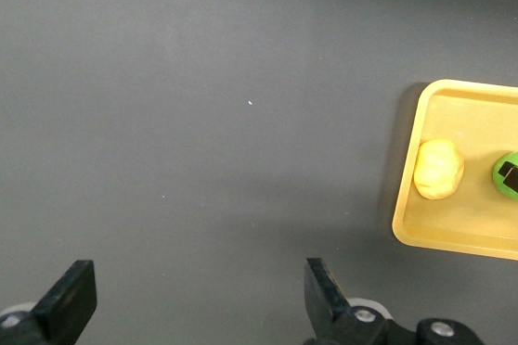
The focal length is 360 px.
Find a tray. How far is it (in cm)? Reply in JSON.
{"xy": [454, 234], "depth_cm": 58.1}
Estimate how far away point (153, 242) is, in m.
0.625
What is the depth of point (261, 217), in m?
0.606
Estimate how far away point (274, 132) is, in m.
0.580
